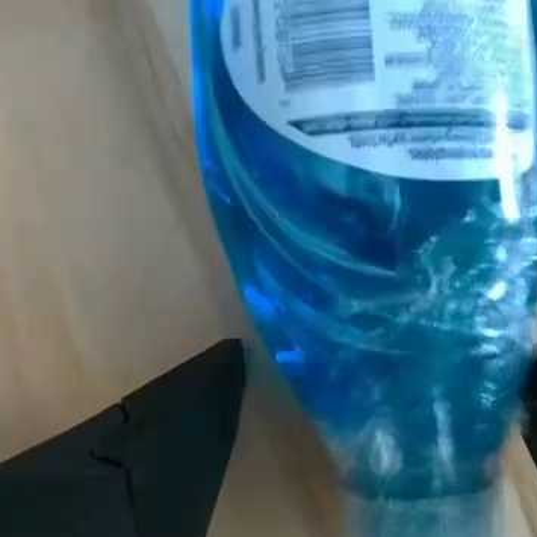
Gripper direction (vertical, image) to get away from the white printed label: down.
To get to the spot where the bottle at column 381, row 123 is, the white printed label at column 389, row 82 should go, by the camera's axes, 0.001 metres to the left, 0.006 metres down and 0.000 metres forward.
